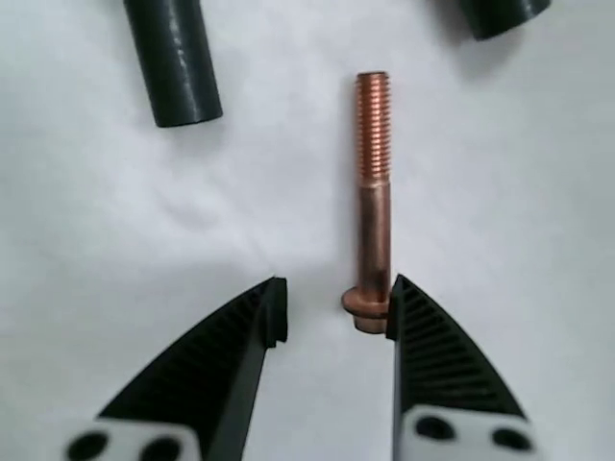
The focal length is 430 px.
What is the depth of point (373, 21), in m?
0.121
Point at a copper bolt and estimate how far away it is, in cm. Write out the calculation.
Position in the image: (373, 191)
Edges: (363, 332), (380, 72)
Size in pixels = √((380 − 363)² + (332 − 72)²) = 261 px
True size ≈ 8.1 cm
Distance from the camera = focal length × true size ÷ size in pixels = 430 × 8.1 ÷ 261 = 13.3 cm
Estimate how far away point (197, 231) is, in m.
0.142
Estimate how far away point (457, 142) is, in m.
0.131
